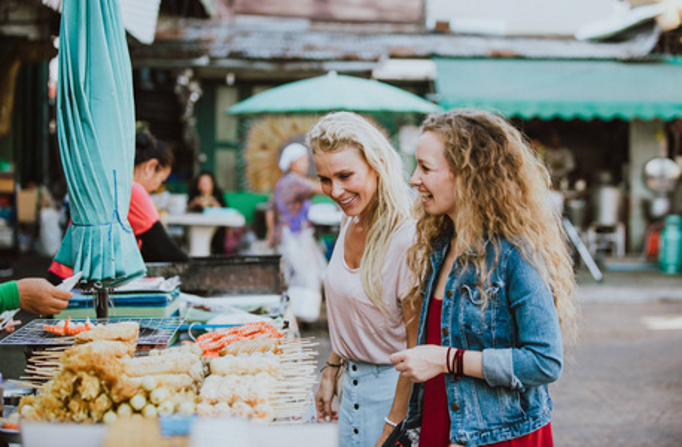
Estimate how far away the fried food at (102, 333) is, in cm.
265.0
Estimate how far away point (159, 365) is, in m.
2.442
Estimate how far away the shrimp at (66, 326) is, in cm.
291.8
